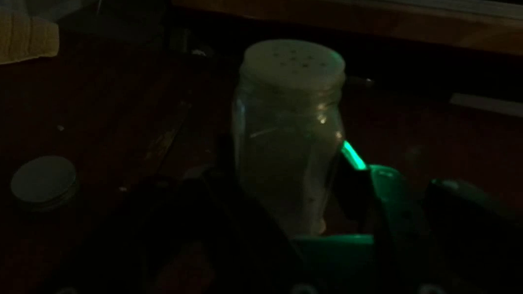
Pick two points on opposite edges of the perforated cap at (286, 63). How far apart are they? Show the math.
True span ≈ 3.8 cm
Endpoints: (244, 59), (343, 69)
Span in the image = √((343 − 244)² + (69 − 59)²) = 100 px
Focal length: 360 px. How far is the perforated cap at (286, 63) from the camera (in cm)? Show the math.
Distance from the camera = focal length × true span / span in the image = 360 × 3.8 / 100 = 13.7 cm
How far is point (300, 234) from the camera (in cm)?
16.9
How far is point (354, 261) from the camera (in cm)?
8.8
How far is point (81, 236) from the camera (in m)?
0.233
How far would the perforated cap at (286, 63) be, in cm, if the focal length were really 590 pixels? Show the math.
Distance from the camera = focal length × true span / span in the image = 590 × 3.8 / 100 = 22.4 cm
